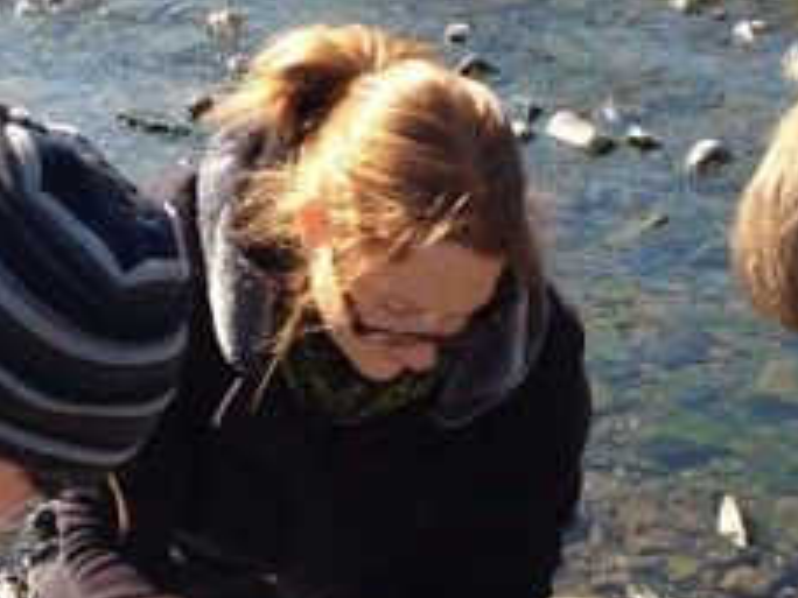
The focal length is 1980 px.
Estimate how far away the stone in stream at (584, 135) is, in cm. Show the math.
Endpoints: (545, 121), (614, 146)
True span: about 33.8 cm
Span in pixels = sqrt((614 - 545)^2 + (146 - 121)^2) = 73 px
Distance from the camera = focal length * true span / span in pixels = 1980 * 33.8 / 73 = 916.8 cm
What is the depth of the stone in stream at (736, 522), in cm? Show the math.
Endpoints: (724, 495), (745, 550)
True span: about 18.6 cm
Span in pixels = sqrt((745 - 724)^2 + (550 - 495)^2) = 59 px
Distance from the camera = focal length * true span / span in pixels = 1980 * 18.6 / 59 = 624.2 cm
